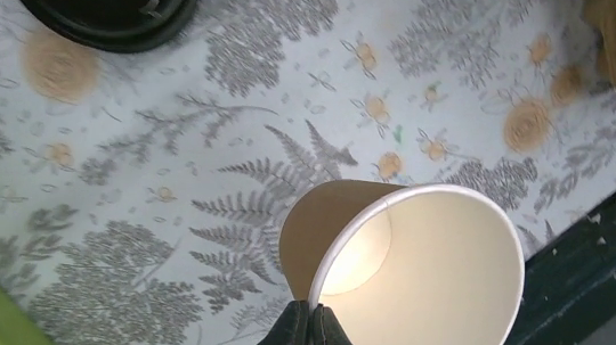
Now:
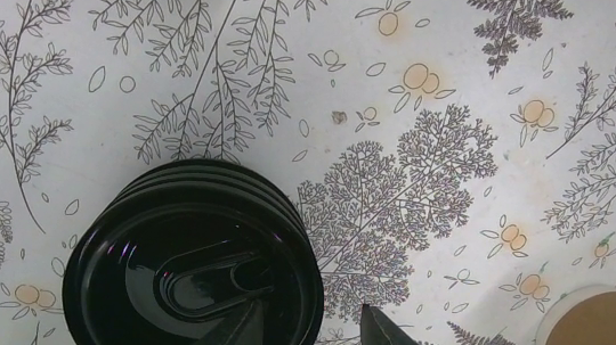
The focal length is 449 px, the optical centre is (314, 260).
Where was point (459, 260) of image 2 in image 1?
[322, 61]
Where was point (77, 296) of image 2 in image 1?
out of view
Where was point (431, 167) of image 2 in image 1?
out of view
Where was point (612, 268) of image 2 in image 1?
[438, 117]
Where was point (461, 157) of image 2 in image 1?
out of view
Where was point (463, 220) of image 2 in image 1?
[329, 25]
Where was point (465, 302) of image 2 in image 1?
[323, 105]
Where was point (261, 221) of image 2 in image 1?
out of view
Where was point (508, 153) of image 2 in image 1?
out of view
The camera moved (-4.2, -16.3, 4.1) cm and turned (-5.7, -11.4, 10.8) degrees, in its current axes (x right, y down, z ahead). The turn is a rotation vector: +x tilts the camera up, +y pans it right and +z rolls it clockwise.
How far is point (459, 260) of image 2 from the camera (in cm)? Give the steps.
Same point in image 1: (322, 61)
Lens distortion: small
Corrected for the turn = (322, 61) rotated by (5.7, 11.4, -10.8) degrees = (370, -5)
Disparity in y = -5 - 260 = -265 px
Pixels from centre = -5 - 260 = -265 px
Depth = (focal length * move down - pixels from centre * move ahead) / disparity = (449 * (-16.3) - (-265) * 4.1) / (-265) = (-7318.7 - (-1086.5)) / (-265) = -6232.2 / (-265) = 23.5 cm
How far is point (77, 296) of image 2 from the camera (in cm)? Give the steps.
Same point in image 1: out of view, so can't triangulate
Depth: about 14.9 cm
